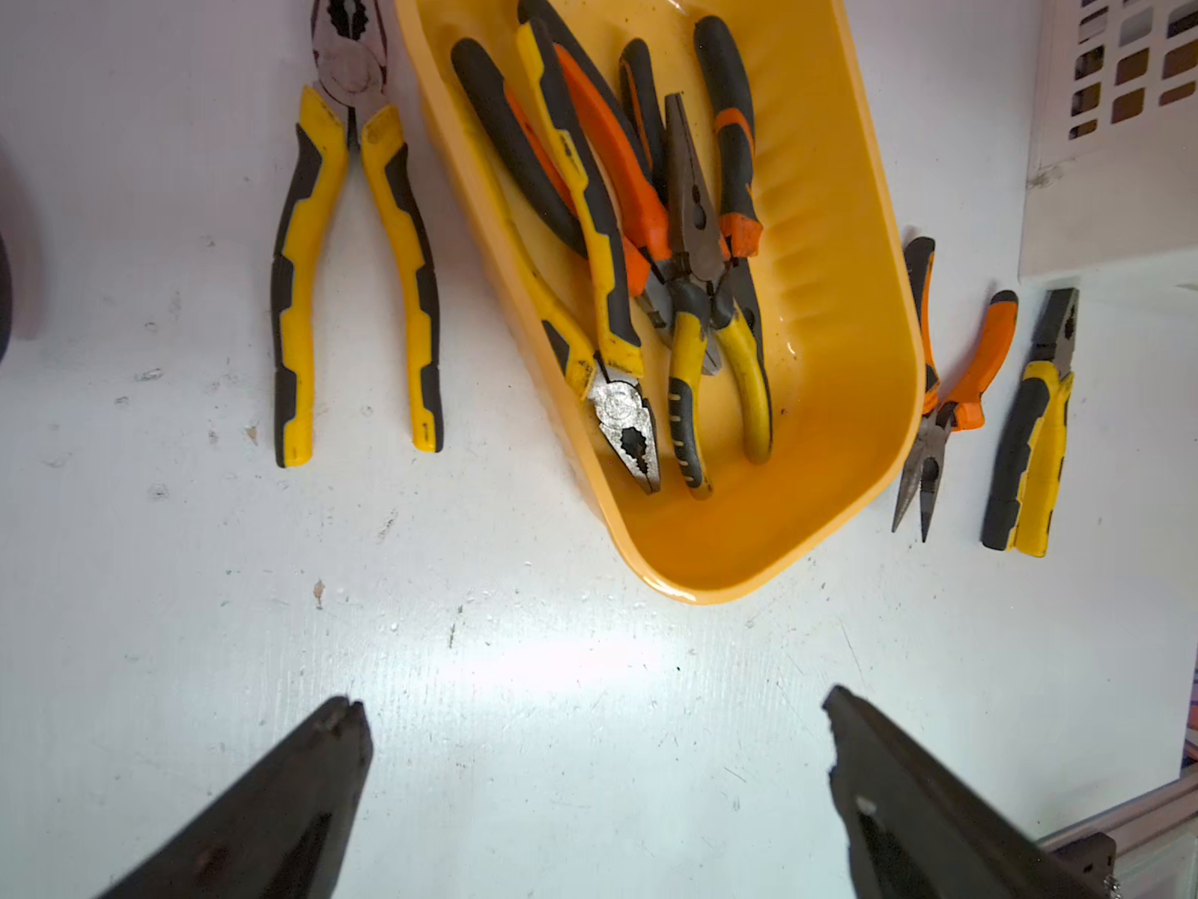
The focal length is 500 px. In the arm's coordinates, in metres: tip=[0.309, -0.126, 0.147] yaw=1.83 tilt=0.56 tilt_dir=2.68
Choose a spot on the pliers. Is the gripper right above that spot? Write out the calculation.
Pliers: pixel (955, 413)
Spot straight below the gripper: (474, 546)
Offset right in the image ≈ 0.288 m
Offset up in the image ≈ 0.054 m
Image right, in the arm's axes = (cos(yaw), sin(yaw)) = (cos(1.83), sin(1.83)) = (-0.256, 0.967)
Image up, in the arm's axes = (-sin(yaw), cos(yaw)) = (-0.967, -0.256)
Move = offset right × image right + offset up × image up = 0.288 × (-0.256, 0.967) + 0.054 × (-0.967, -0.256) = (-0.126, 0.265) m
Goal = tip + move = (0.309, -0.126) + (-0.126, 0.265) = (0.183, 0.139) m
Distance to move = √((-0.126)² + 0.265²) = 0.293 m
Lined up (within 0.02 m)? 0.293 ≥ 0.02, so no
